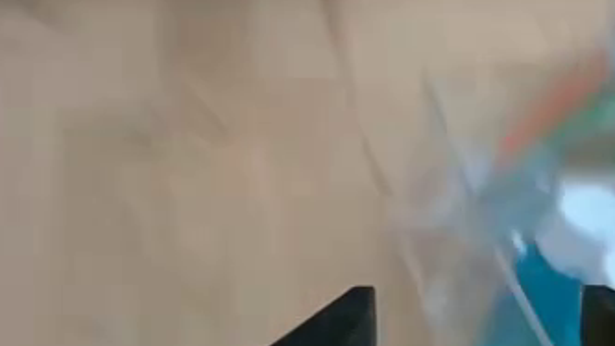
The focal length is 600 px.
Operator: Straight-line distance, pixel 250,58 to pixel 84,152?
Options: 0.10 metres | 0.04 metres
Robot: 0.10 metres
Operator: In this picture, how far from the camera is pixel 556,52?
Options: 0.16 metres | 0.08 metres | 0.35 metres | 0.73 metres
Robot: 0.35 metres
Operator: How far is pixel 567,167 from me, looking through this camera?
Options: 0.17 metres | 1.07 metres | 0.31 metres | 0.58 metres
Robot: 0.17 metres
